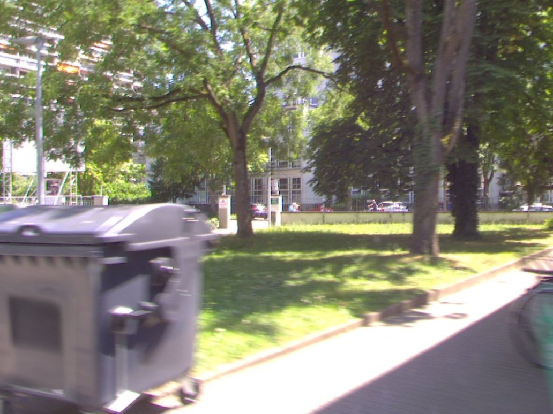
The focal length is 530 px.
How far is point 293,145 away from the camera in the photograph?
23.7 m

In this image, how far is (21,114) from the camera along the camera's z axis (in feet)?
47.7

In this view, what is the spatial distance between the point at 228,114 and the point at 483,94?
26.6 feet

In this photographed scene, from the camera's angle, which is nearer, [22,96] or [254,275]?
[254,275]

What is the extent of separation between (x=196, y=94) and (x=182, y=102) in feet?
2.01

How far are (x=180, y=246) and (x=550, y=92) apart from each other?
20853mm

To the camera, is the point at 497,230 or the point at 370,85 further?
the point at 497,230

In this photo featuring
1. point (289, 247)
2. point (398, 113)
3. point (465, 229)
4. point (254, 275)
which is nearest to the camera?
point (254, 275)

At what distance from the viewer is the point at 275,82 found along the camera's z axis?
19218 mm

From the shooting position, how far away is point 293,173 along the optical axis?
2316 inches

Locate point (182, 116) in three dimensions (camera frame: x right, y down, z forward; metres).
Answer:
(-3.29, -3.15, 19.69)

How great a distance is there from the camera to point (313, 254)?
12.5m

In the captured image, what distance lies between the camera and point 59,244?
11.0 ft

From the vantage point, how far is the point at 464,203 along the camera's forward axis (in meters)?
17.2

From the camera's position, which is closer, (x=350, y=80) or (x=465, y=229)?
(x=465, y=229)

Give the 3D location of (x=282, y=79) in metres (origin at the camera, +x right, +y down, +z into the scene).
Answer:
(0.25, -4.55, 19.55)

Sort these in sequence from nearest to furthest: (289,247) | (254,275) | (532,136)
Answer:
1. (254,275)
2. (289,247)
3. (532,136)

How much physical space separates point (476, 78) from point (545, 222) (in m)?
16.6

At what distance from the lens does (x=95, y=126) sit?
1803 cm

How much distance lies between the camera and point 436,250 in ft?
36.5

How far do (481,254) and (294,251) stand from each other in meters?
4.51

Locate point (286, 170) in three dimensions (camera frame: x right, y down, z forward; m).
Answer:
(1.33, -3.88, 59.44)

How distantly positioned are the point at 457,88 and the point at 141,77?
9502mm
